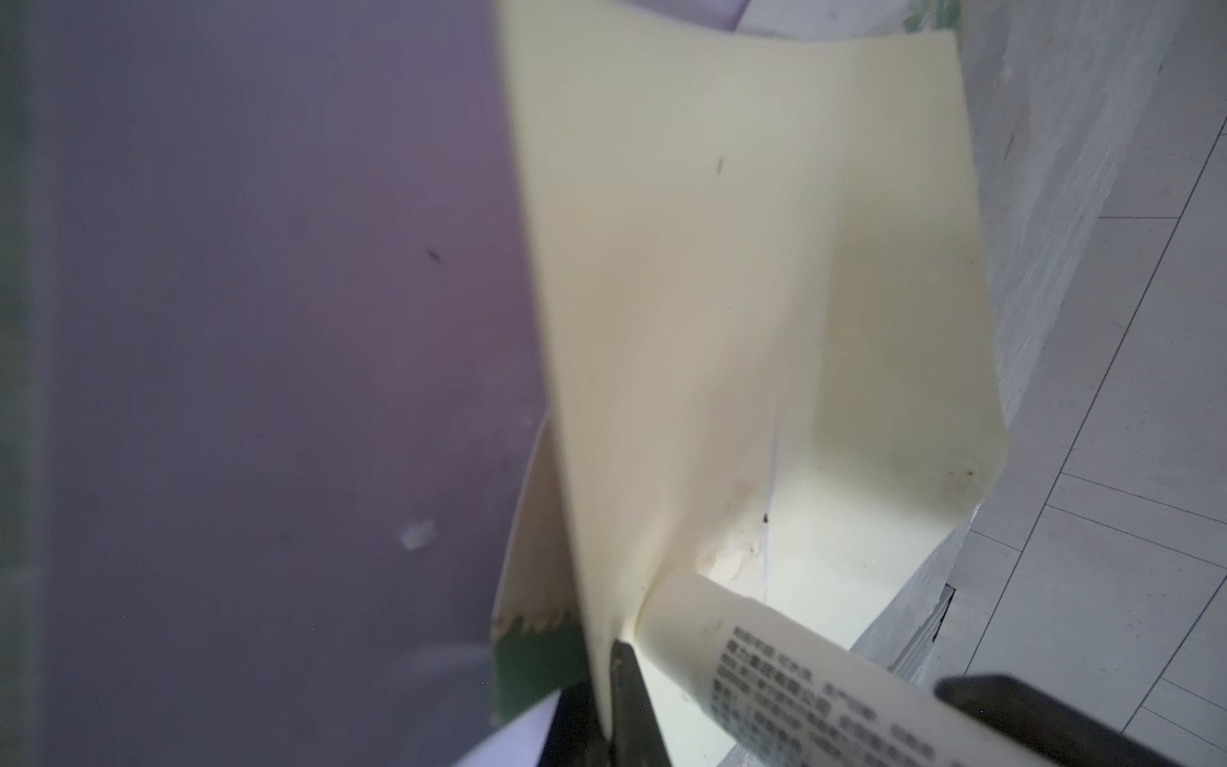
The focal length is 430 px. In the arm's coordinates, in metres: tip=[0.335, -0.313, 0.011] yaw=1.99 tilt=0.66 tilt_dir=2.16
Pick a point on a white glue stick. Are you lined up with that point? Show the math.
White glue stick: at (783, 657)
Where the gripper would land if lowered straight down: (587, 655)
Error right in the picture ≈ 0.023 m
Error up in the picture ≈ 0.012 m
Picture right, in the arm's axes = (cos(yaw), sin(yaw)) = (cos(1.99), sin(1.99)) = (-0.407, 0.913)
Picture up, in the arm's axes = (-sin(yaw), cos(yaw)) = (-0.913, -0.407)
Move = error right × picture right + error up × picture up = 0.023 × (-0.407, 0.913) + 0.012 × (-0.913, -0.407) = (-0.020, 0.016) m
Target = tip + move = (0.335, -0.313) + (-0.020, 0.016) = (0.315, -0.297) m
Length of the move = √((-0.020)² + 0.016²) = 0.026 m
Lined up (within 0.02 m)? 0.026 ≥ 0.02, so no
